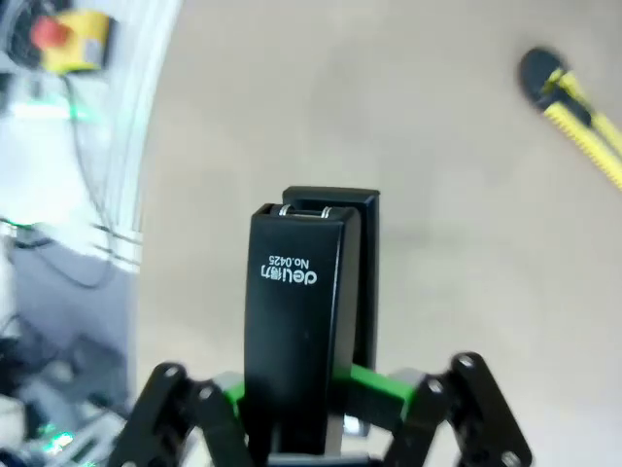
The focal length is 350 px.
camera-to-yellow-and-black utility knife located at column 573, row 98 distance ... 155 millimetres.
pixel column 318, row 344 / the yellow-and-black utility knife located at column 573, row 98 distance ... 200 millimetres.
pixel column 77, row 61 or pixel column 166, row 289 in front ... Pixel column 166, row 289.
